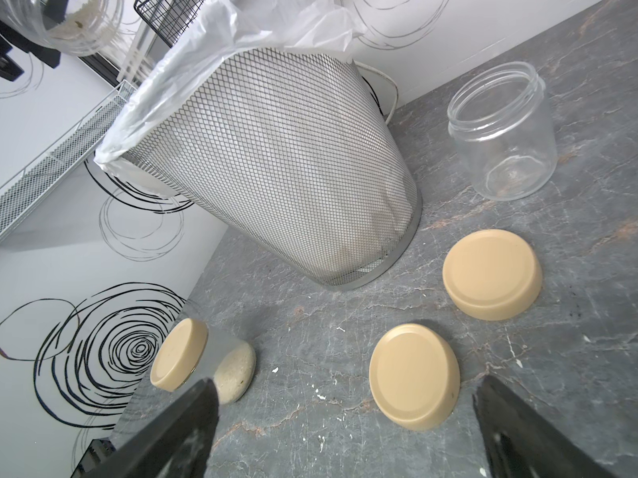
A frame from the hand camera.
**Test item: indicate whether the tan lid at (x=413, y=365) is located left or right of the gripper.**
right

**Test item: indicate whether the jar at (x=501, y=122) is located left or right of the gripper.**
right

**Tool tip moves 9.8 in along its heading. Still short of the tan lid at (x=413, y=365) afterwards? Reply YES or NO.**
NO

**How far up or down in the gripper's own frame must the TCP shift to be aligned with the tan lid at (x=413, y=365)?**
down 0.119 m

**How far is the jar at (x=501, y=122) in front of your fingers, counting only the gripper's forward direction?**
0.185 m

